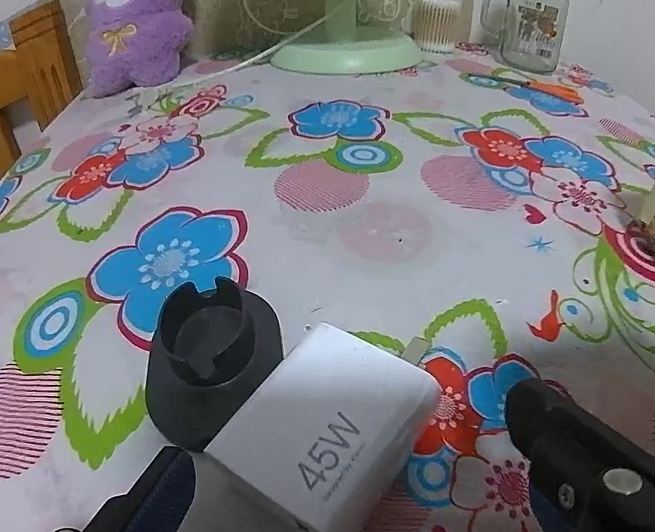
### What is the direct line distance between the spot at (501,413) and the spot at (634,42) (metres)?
Straight line: 0.769 m.

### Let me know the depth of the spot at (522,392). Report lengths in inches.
It's 3.7 in away.

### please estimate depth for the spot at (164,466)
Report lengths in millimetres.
Estimated at 93 mm.

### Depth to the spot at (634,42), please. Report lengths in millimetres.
Roughly 536 mm from the viewpoint.

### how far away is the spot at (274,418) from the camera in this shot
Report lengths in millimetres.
The depth is 112 mm.

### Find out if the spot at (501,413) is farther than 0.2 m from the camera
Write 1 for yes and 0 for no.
0

